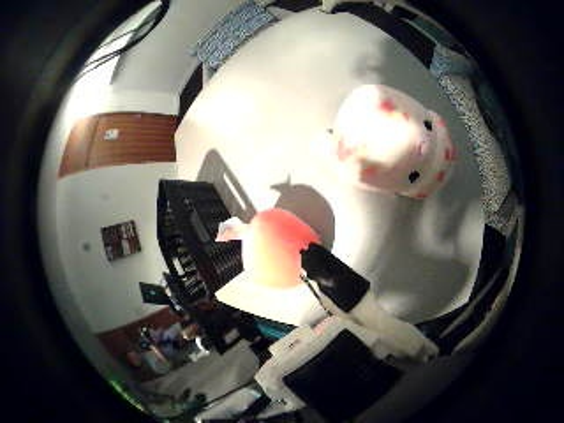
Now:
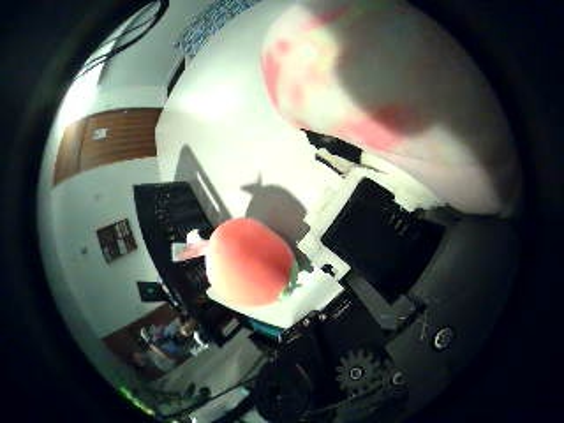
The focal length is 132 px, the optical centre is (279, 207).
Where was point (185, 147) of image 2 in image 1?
[212, 150]
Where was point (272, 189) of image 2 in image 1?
[300, 189]
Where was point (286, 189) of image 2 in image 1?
[314, 189]
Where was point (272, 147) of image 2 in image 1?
[302, 152]
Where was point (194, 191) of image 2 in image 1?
[219, 191]
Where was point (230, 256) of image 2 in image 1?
[272, 236]
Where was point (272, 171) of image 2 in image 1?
[301, 171]
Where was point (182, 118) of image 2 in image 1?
[208, 124]
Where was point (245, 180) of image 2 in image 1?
[275, 180]
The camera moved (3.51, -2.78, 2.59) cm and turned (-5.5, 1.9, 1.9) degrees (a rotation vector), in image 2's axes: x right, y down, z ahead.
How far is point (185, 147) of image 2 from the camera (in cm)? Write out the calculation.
In image 1: (212, 150)
Lens distortion: too large to triangulate
Depth by eye ≈ 27.2 cm
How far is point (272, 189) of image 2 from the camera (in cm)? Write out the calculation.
In image 1: (300, 189)
Lens distortion: small
With the camera's turn undone = (300, 189) rotated by (5.5, -1.9, -1.9) degrees = (295, 175)
Shift in x = 295 - 272 = 23 px
Pixels from centre = 295 - 279 = 16 px
Depth = (focal length * move right - pixels from centre * move ahead) / shift = (132 * 3.51 - 16 * 2.59) / 23 = (463.32 - 41.44) / 23 = 421.88 / 23 = 18.3 cm
